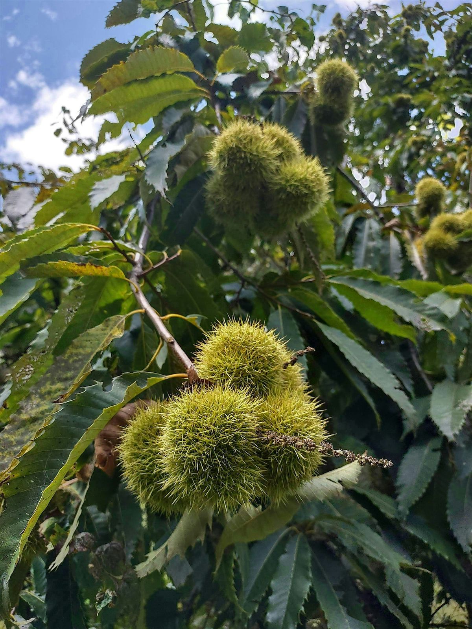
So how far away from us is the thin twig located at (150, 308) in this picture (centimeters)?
36 cm
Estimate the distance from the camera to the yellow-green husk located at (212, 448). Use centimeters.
28 cm
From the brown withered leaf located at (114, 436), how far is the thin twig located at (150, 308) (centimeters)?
9 cm
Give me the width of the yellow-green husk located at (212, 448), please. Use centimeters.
7 cm
